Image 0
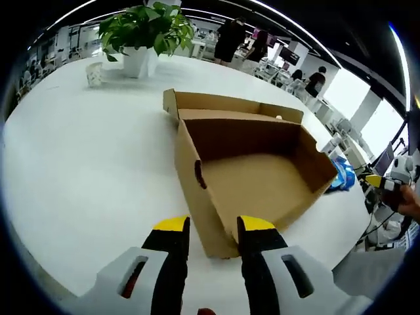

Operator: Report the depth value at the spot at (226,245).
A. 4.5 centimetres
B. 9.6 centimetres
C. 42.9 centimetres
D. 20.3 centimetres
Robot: B
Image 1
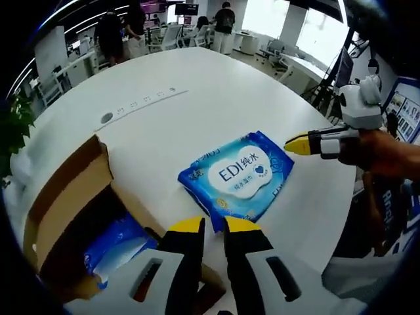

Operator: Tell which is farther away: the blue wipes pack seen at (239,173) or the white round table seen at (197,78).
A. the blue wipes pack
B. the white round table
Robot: B
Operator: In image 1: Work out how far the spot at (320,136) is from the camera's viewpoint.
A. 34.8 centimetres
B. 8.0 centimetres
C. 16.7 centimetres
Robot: C
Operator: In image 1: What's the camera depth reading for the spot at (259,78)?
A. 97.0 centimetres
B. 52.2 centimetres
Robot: B
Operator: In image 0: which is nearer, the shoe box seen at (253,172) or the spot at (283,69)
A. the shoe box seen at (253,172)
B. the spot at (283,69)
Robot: A
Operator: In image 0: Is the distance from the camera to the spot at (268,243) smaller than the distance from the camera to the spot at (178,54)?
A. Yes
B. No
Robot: A
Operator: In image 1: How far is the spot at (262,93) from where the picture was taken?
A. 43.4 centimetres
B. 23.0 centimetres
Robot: A
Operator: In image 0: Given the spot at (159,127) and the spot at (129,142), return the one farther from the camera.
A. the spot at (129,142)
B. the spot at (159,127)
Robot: B
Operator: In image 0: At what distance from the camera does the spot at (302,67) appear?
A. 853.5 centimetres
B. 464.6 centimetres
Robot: B
